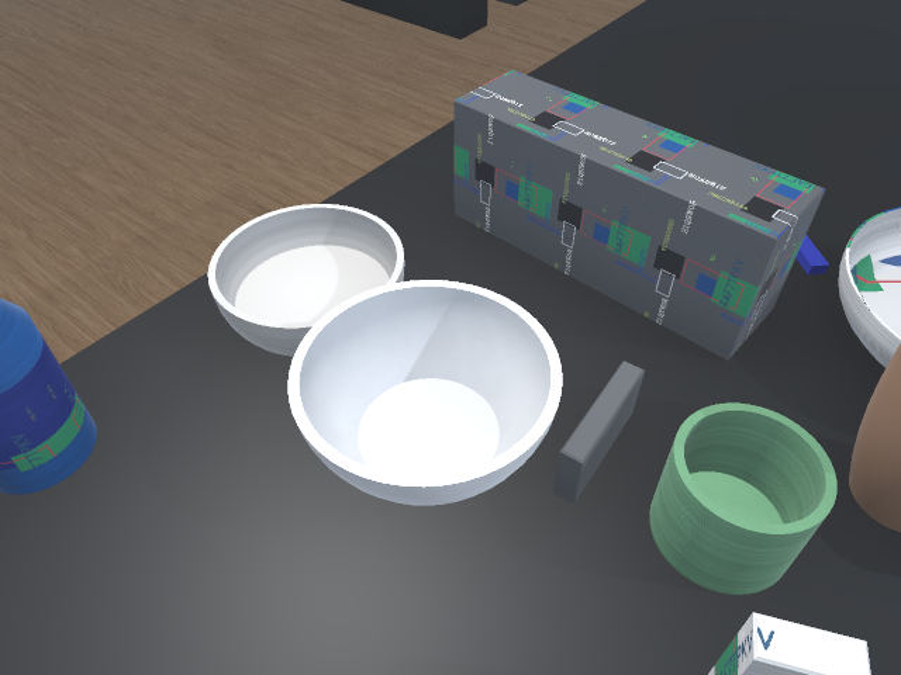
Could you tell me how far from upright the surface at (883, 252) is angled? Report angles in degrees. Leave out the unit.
39
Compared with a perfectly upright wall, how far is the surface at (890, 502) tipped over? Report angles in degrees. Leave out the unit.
12
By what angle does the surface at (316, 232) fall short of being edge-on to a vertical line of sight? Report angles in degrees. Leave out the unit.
16
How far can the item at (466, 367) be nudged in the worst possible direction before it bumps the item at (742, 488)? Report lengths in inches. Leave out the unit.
1.7
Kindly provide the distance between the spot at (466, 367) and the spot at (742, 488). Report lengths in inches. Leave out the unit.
5.0
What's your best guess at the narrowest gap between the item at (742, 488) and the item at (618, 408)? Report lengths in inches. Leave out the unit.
1.0
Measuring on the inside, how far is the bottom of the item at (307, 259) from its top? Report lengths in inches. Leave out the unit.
0.9
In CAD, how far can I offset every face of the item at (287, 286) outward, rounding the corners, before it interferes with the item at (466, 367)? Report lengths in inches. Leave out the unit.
0.6
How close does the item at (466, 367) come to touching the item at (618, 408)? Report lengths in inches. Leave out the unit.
0.3
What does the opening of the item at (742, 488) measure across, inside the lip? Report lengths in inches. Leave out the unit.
1.9
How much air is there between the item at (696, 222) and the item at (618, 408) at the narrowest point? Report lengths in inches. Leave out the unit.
2.3
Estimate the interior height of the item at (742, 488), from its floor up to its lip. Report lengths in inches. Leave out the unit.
1.6
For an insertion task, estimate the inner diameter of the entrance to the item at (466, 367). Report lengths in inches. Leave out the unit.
3.9
